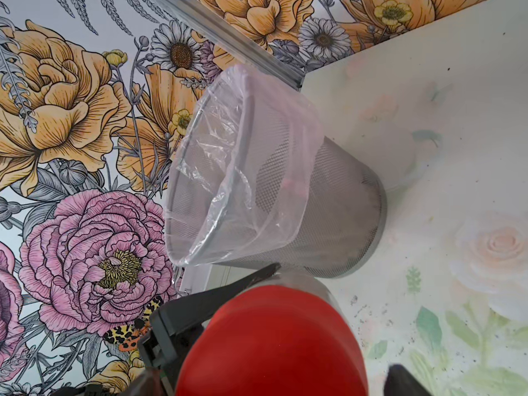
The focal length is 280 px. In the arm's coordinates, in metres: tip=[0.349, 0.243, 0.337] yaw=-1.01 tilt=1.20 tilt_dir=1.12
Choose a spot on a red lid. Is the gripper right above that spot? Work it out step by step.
Red lid: at (272, 394)
Going straight down, the gripper lands at: (274, 377)
Offset right in the image ≈ 0.011 m
Offset up in the image ≈ -0.003 m
Image right, in the arm's axes = (cos(yaw), sin(yaw)) = (cos(-1.01), sin(-1.01)) = (0.532, -0.847)
Image up, in the arm's axes = (-sin(yaw), cos(yaw)) = (0.847, 0.532)
Move = offset right · image right + offset up · image up = 0.011 · (0.532, -0.847) + (-0.003) · (0.847, 0.532) = (0.003, -0.011) m
Goal = tip + move = (0.349, 0.243) + (0.003, -0.011) = (0.352, 0.232) m
Distance to move = √(0.003² + (-0.011)²) = 0.011 m
Lined up (within 0.02 m)? 0.011 < 0.02, so yes
